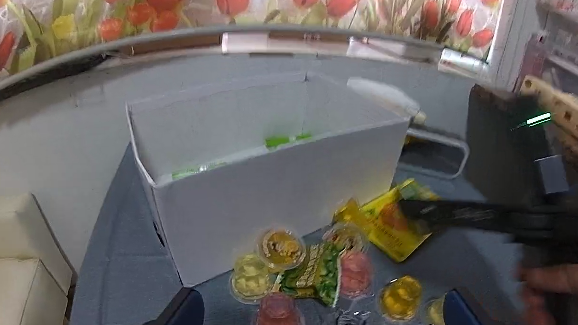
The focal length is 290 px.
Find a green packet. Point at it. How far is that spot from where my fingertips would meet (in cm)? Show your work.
Where the fingertips would meet: at (325, 280), depth ~ 13.1 cm
Green packet: at (316, 278), depth ~ 24.6 cm
Forward = object depth - fingertip depth = 24.6 - 13.1 = 11.5 cm
Right of the fingertips ~ -0.8 cm
Down from the fingertips ~ 2.8 cm
Distance = sqrt(forward**2 + right**2 + down**2) = sqrt(11.5**2 + (-0.8)**2 + 2.8**2) = 11.9 cm
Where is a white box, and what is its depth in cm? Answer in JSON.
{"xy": [211, 216], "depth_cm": 22.0}
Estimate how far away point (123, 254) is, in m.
0.257
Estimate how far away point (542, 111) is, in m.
0.149
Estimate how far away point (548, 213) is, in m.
0.141
